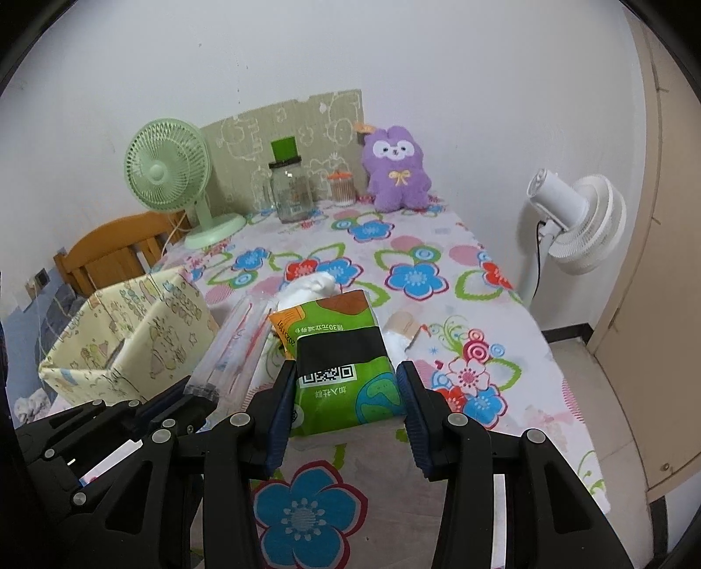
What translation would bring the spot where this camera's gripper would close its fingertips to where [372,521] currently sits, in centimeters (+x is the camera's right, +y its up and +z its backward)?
(1.5, -11.1, -0.5)

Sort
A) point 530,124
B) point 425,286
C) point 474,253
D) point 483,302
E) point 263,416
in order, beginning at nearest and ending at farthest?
point 263,416 → point 483,302 → point 425,286 → point 474,253 → point 530,124

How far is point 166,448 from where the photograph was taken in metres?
0.057

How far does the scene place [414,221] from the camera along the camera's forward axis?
48.6 cm

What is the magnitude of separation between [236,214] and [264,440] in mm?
688

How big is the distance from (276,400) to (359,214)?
19.99 inches

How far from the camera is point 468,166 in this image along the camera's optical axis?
596mm

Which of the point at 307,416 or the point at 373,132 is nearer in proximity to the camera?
the point at 307,416

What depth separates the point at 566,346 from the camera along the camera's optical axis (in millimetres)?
986

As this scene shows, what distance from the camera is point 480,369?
0.219 meters

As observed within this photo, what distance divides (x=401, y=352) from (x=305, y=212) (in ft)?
1.401

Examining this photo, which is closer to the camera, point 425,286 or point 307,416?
point 307,416

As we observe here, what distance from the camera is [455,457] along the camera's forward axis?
64 millimetres

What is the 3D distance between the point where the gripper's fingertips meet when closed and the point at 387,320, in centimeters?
16.3

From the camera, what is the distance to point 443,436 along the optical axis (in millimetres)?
71

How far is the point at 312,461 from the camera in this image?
0.579 feet

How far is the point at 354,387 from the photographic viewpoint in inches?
4.05

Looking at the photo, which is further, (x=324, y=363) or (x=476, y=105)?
(x=476, y=105)

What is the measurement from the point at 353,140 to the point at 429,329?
0.529 m

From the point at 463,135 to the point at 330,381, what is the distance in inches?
27.45

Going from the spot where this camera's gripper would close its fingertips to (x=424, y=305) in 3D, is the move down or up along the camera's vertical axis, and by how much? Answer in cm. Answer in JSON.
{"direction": "up", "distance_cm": 3.1}

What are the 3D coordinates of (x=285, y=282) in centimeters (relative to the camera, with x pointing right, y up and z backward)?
(-9.1, 2.6, -37.9)

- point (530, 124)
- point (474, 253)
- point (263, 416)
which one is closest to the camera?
point (263, 416)

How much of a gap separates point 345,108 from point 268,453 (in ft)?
2.238

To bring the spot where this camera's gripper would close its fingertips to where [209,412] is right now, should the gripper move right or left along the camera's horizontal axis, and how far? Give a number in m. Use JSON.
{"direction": "left", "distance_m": 0.075}

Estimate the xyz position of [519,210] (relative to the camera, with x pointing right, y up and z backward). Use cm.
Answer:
(51.1, 26.6, -65.5)

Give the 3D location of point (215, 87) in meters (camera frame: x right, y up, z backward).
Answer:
(-0.342, 0.546, -0.468)
